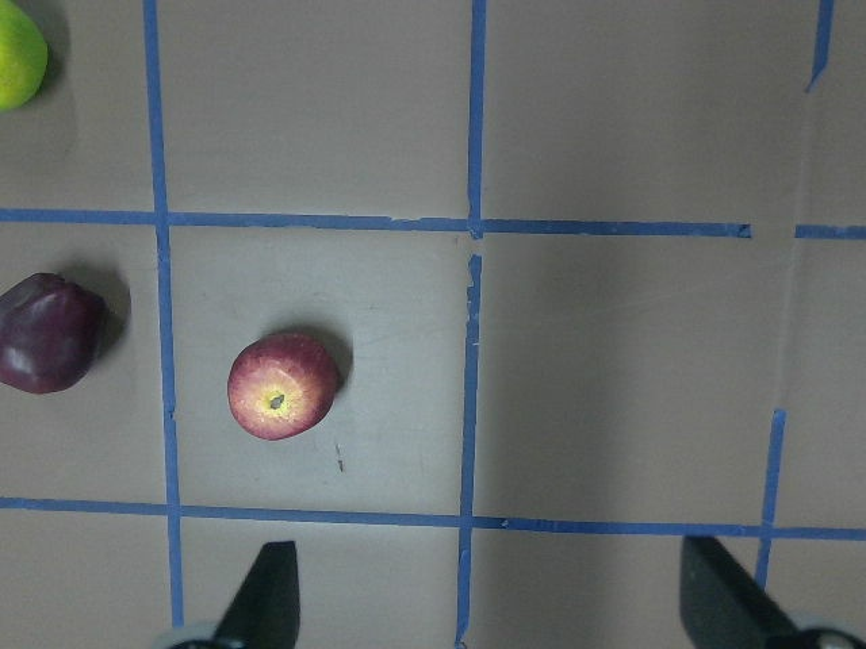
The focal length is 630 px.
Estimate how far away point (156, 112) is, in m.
0.452
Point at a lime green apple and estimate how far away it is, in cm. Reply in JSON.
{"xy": [18, 54], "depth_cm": 41.4}
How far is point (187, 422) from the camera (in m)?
0.502
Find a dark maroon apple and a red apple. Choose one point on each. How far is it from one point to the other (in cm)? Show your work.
Dark maroon apple: at (48, 334), depth ~ 43.6 cm
Red apple: at (282, 387), depth ~ 43.6 cm
Difference across the image ~ 16.6 cm
Depth difference = 43.6 - 43.6 = 0.0 cm
Distance = sqrt(difference across the image**2 + depth difference**2) = sqrt(16.6**2 + 0.0**2) = 16.6 cm
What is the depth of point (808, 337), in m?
0.478
